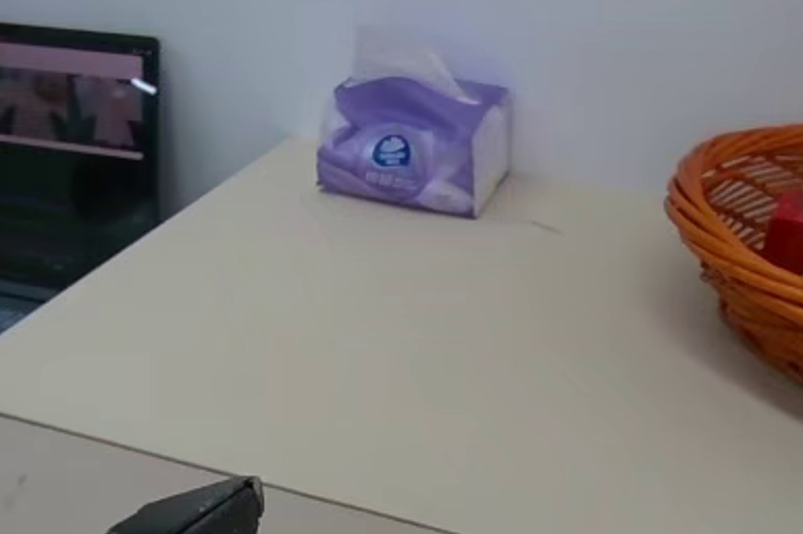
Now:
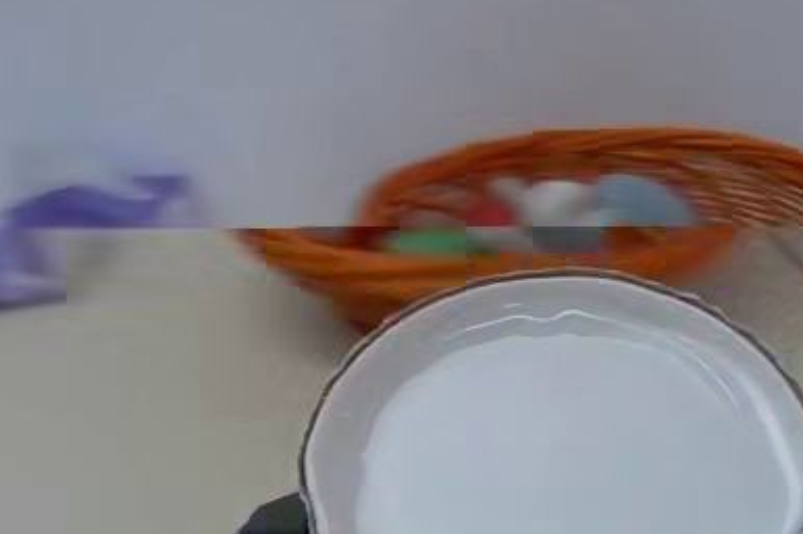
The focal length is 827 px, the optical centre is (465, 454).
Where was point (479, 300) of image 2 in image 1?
moved
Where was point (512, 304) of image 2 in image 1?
moved
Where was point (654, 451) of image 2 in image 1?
out of view
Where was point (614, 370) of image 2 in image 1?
out of view
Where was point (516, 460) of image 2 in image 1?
out of view
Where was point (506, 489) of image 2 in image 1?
out of view
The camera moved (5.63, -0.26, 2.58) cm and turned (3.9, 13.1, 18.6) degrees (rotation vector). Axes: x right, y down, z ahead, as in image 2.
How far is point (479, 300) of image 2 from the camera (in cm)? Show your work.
Match in image 1: it moved, so can't triangulate
Depth by eye ≈ 9.2 cm
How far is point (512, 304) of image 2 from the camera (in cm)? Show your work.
Match in image 1: it moved, so can't triangulate
Depth by eye ≈ 9.2 cm
